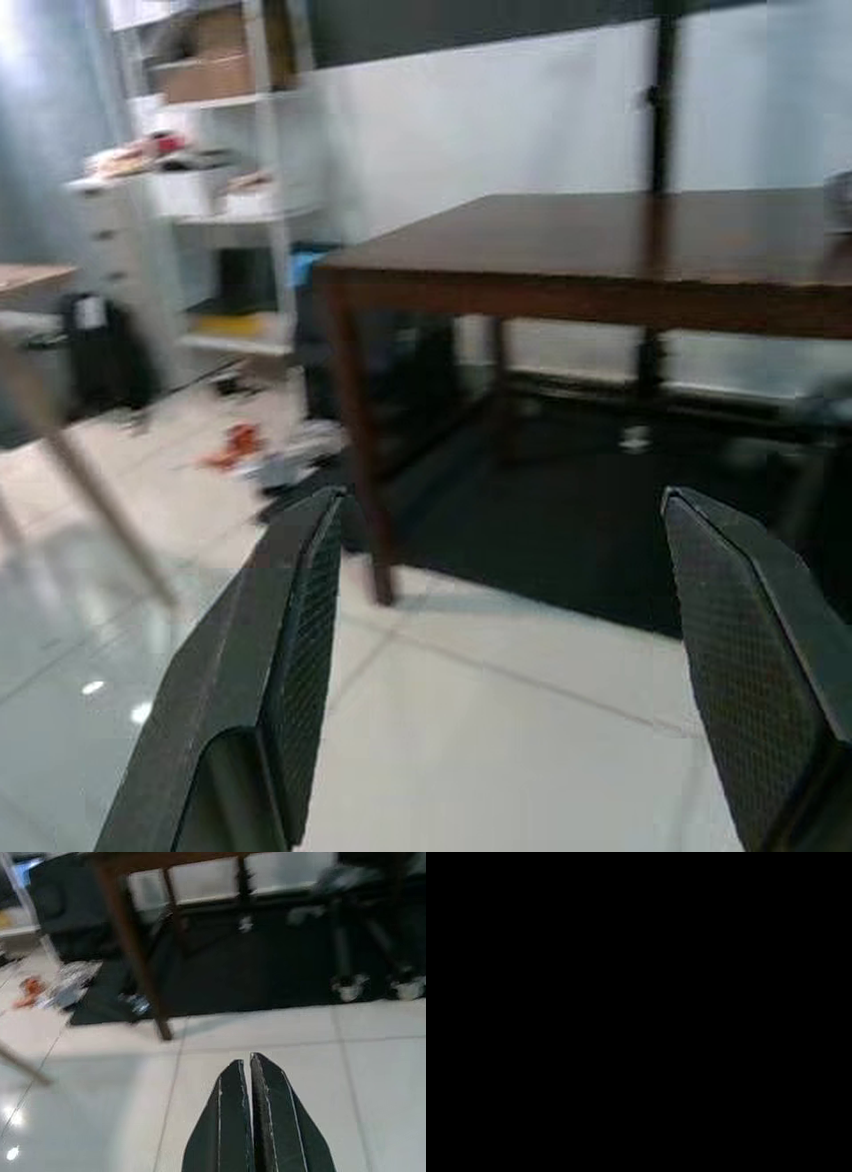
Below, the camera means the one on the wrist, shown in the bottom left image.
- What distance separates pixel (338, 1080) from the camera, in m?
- 0.954 metres
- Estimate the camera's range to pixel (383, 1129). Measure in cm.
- 82.7 centimetres
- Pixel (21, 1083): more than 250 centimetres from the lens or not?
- no
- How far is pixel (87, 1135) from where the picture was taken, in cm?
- 97.6 centimetres
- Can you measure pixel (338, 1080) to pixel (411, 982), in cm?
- 40.9 centimetres
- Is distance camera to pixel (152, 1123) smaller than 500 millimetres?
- no
